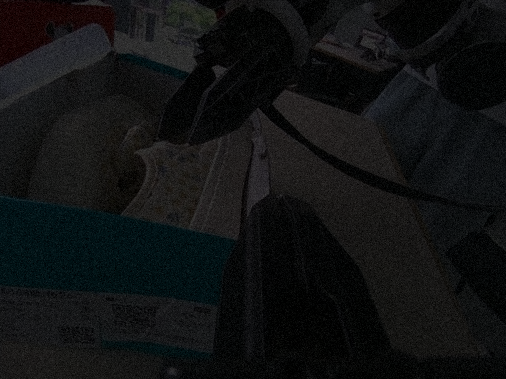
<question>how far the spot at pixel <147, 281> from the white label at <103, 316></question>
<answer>3.5 centimetres.</answer>
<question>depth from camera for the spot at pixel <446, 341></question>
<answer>23.0 centimetres.</answer>
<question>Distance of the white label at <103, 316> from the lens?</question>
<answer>14.5 centimetres.</answer>
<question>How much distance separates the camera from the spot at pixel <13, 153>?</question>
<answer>15.4 centimetres.</answer>
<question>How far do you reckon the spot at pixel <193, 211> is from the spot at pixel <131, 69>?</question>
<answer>16.5 centimetres.</answer>
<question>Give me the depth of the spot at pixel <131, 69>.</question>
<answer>26.2 centimetres.</answer>
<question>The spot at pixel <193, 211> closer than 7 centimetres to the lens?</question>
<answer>No.</answer>
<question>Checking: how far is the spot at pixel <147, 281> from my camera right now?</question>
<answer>13.3 centimetres.</answer>
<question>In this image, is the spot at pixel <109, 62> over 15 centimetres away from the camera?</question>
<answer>Yes.</answer>
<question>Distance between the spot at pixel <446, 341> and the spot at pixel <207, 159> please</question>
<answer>22.1 centimetres.</answer>
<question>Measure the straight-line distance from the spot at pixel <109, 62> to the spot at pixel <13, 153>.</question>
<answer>12.3 centimetres.</answer>
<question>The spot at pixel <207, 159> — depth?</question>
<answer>19.4 centimetres.</answer>
